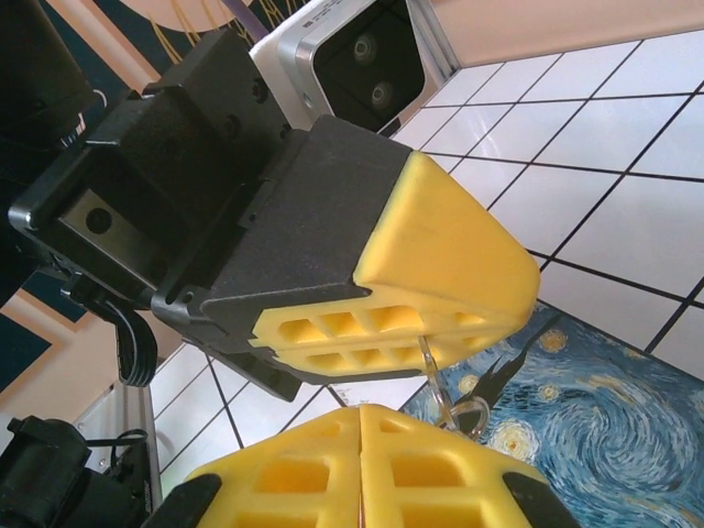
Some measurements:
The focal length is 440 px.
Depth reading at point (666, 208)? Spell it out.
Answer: Thirty-one centimetres.
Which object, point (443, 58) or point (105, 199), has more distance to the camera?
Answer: Point (443, 58).
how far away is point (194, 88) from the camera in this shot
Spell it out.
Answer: Ten centimetres.
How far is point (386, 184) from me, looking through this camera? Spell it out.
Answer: Nine centimetres.
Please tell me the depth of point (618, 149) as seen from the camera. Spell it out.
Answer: Thirty-eight centimetres.
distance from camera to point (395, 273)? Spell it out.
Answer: Eight centimetres.
